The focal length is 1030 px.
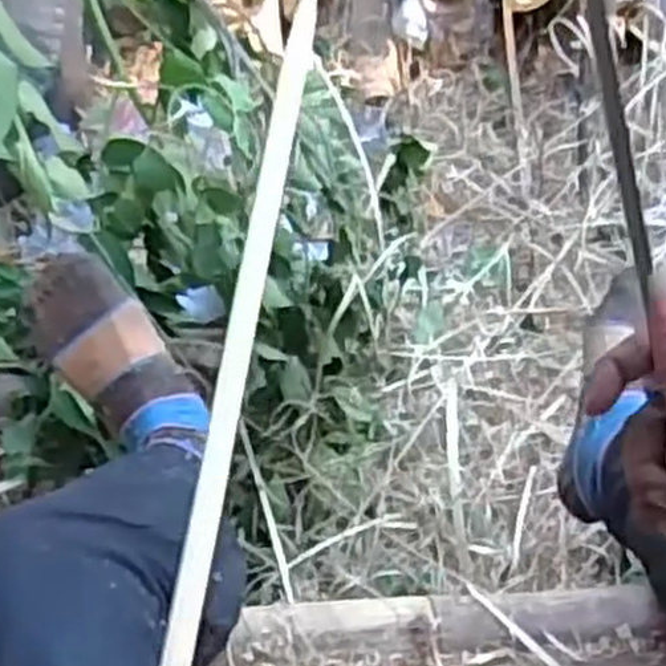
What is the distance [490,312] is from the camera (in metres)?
1.253

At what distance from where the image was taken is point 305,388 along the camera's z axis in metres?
1.060

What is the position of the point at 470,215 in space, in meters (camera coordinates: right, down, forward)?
(0.184, -0.155, 1.387)

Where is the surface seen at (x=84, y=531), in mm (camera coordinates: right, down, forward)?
(-115, 92, 474)

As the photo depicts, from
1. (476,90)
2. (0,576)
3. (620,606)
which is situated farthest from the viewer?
(476,90)

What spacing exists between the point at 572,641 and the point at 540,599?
0.033 metres

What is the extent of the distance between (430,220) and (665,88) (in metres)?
0.363

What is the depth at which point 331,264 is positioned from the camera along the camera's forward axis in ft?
3.275

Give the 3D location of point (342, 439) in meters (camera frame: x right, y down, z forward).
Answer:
(0.012, 0.122, 1.156)

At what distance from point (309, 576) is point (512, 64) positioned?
78.3 cm

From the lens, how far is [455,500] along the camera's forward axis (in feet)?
3.819

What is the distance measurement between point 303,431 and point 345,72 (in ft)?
1.986

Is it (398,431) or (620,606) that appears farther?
(398,431)

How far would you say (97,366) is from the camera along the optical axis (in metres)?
0.819

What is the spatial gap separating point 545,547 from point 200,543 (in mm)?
905

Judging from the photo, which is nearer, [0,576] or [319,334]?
[0,576]

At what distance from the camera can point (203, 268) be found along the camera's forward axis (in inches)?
33.59

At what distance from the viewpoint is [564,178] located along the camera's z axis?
1.366 metres

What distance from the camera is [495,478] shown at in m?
1.176

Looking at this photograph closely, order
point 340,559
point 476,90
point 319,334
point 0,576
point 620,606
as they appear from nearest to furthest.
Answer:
point 0,576
point 620,606
point 319,334
point 340,559
point 476,90

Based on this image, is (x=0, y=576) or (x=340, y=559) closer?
(x=0, y=576)

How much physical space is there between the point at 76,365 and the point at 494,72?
0.873 m

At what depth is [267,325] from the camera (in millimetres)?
958
